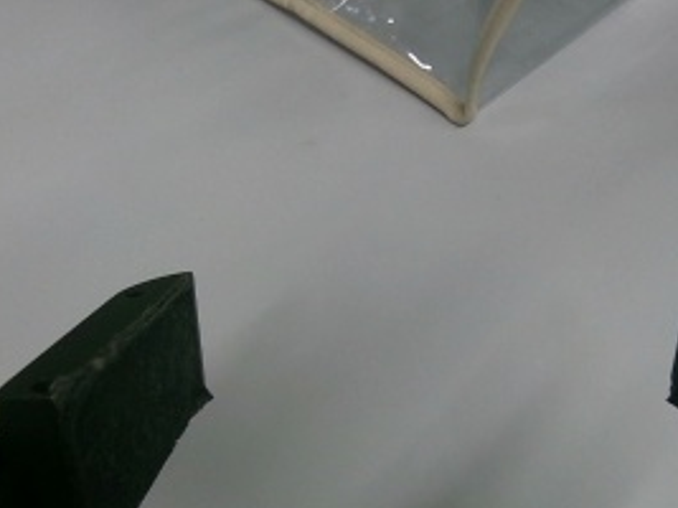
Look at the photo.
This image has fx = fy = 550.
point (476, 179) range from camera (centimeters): 23
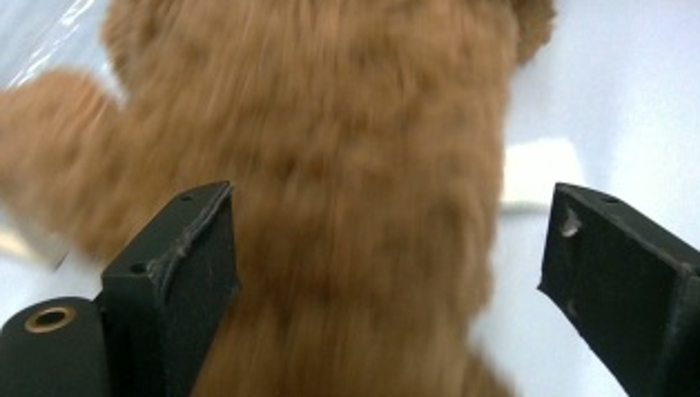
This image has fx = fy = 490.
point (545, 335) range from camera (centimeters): 20
